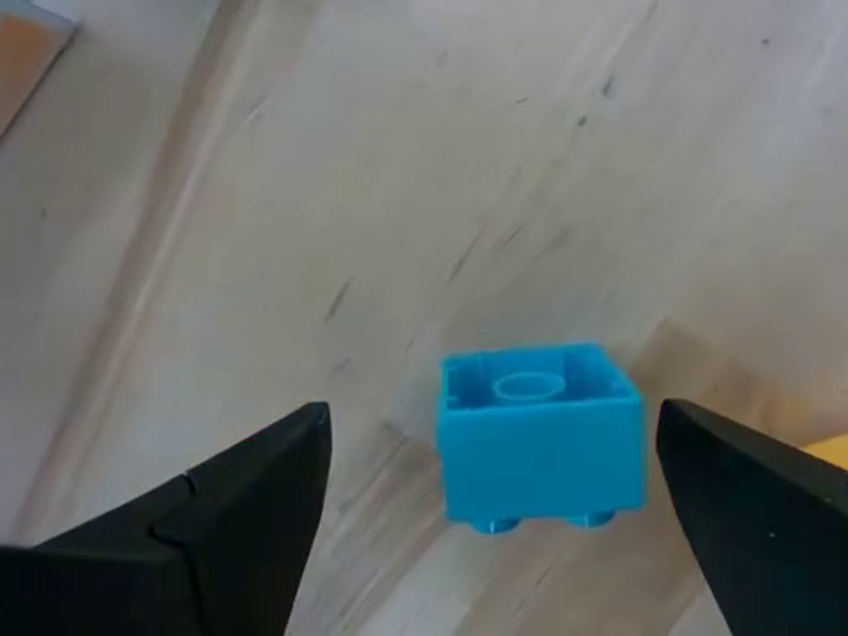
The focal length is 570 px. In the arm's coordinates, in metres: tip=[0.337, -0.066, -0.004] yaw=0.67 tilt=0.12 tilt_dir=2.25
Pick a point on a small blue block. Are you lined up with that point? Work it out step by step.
Small blue block: pixel (543, 433)
Spot straight below the gripper: (499, 423)
Offset right in the image ≈ 0.005 m
Offset up in the image ≈ 0.008 m
Image right, in the arm's axes = (cos(yaw), sin(yaw)) = (cos(0.67), sin(0.67)) = (0.784, 0.621)
Image up, in the arm's axes = (-sin(yaw), cos(yaw)) = (-0.621, 0.784)
Move = offset right * image right + offset up * image up = 0.005 * (0.784, 0.621) + 0.008 * (-0.621, 0.784) = (-0.001, 0.009) m
New position = tip + move = (0.337, -0.066) + (-0.001, 0.009) = (0.336, -0.057) m
Length of the move = sqrt((-0.001)^2 + 0.009^2) = 0.009 m
Lined up (within 0.02 m)? 0.009 < 0.02, so yes
